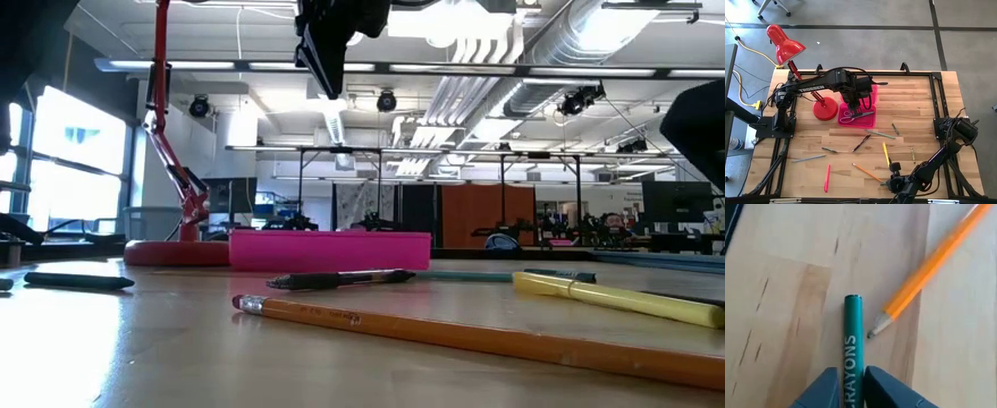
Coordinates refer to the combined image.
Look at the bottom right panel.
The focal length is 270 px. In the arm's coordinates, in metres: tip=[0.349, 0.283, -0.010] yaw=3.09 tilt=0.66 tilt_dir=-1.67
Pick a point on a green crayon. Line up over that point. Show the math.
Green crayon: pixel (852, 348)
Where the gripper would land: (851, 377)
Error right in the picture ≈ -0.002 m
Error up in the picture ≈ 0.006 m
Picture right, in the arm's axes = (cos(yaw), sin(yaw)) = (cos(3.09), sin(3.09)) = (-0.999, 0.052)
Picture up, in the arm's axes = (-sin(yaw), cos(yaw)) = (-0.052, -0.999)
Move = error right · picture right + error up · picture up = -0.002 · (-0.999, 0.052) + 0.006 · (-0.052, -0.999) = (0.002, -0.006) m
New position = tip + move = (0.349, 0.283) + (0.002, -0.006) = (0.351, 0.277) m
Distance to move = √(0.002² + (-0.006)²) = 0.006 m
Lined up to begin with (within 0.02 m)? 0.006 < 0.02, so yes
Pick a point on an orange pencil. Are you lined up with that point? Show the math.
Orange pencil: pixel (939, 253)
Where the gripper would land: (851, 377)
Error right in the picture ≈ 0.034 m
Error up in the picture ≈ 0.047 m
Picture right, in the arm's axes = (cos(yaw), sin(yaw)) = (cos(3.09), sin(3.09)) = (-0.999, 0.052)
Picture up, in the arm's axes = (-sin(yaw), cos(yaw)) = (-0.052, -0.999)
Move = error right · picture right + error up · picture up = 0.034 · (-0.999, 0.052) + 0.047 · (-0.052, -0.999) = (-0.036, -0.045) m
New position = tip + move = (0.349, 0.283) + (-0.036, -0.045) = (0.313, 0.238) m
Distance to move = √((-0.036)² + (-0.045)²) = 0.058 m
Lined up (within 0.02 m)? 0.058 ≥ 0.02, so no
